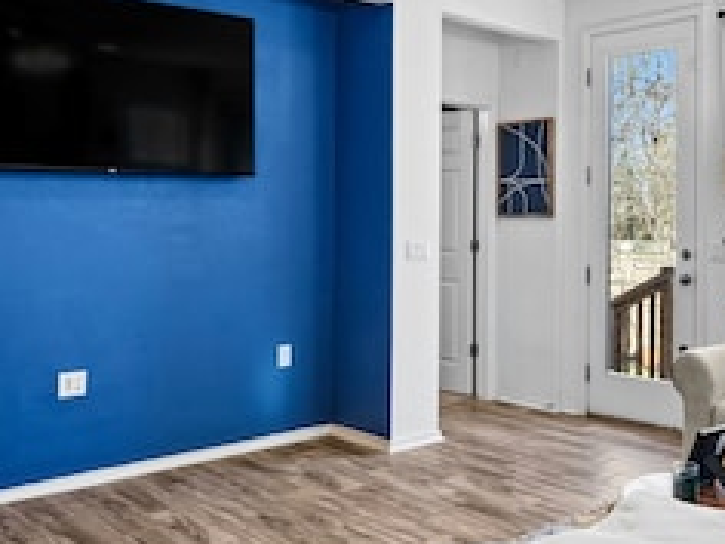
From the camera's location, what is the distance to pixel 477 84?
230 inches

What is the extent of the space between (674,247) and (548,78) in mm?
1401

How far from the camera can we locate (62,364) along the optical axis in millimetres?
4396

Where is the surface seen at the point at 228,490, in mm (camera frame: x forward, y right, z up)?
(4290, -538, -948)

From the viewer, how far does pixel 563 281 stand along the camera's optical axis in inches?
216

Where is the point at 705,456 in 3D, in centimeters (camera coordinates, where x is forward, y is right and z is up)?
(253, 100, -54)

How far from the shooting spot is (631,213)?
16.8ft

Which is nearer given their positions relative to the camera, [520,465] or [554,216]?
[520,465]

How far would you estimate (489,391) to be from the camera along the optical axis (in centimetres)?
602

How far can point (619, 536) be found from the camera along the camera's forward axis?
181 centimetres

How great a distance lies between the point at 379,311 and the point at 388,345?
0.19m

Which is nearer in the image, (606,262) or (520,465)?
(520,465)

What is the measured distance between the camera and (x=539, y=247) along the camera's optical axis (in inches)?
223

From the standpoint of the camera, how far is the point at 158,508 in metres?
4.08

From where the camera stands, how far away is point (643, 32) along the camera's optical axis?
498 cm

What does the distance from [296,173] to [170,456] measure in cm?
154

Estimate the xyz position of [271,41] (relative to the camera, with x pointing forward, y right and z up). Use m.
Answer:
(4.87, -0.44, 1.22)

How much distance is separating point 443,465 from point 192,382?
4.26ft

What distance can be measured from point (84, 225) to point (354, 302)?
1407mm

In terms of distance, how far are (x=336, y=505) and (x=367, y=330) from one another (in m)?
1.21
